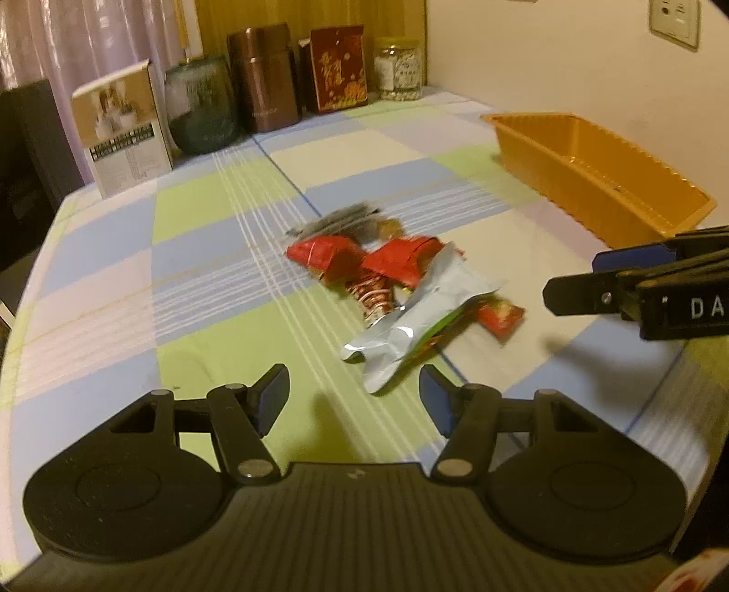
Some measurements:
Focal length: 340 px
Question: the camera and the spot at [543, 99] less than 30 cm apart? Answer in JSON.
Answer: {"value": false}

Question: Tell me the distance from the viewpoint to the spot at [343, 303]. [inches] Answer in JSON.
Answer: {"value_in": 9.8}

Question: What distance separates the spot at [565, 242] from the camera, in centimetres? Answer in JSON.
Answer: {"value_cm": 27.6}

